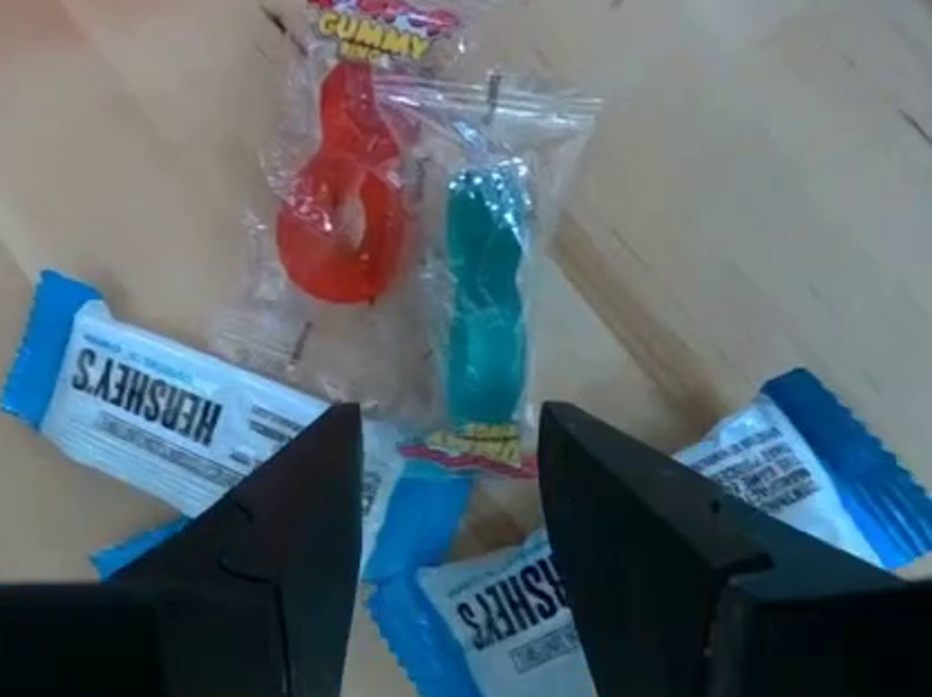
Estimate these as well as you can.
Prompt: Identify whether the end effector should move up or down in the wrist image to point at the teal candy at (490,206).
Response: up

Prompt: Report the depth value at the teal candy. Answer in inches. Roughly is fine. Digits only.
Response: 5

